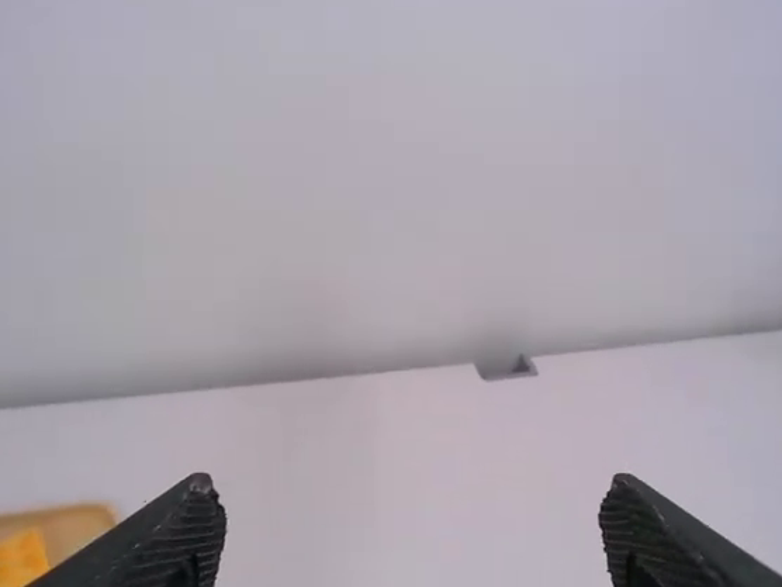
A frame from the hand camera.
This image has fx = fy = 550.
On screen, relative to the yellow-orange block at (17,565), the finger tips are higher.
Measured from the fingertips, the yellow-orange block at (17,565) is 15.2 in away.
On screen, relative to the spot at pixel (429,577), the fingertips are higher.
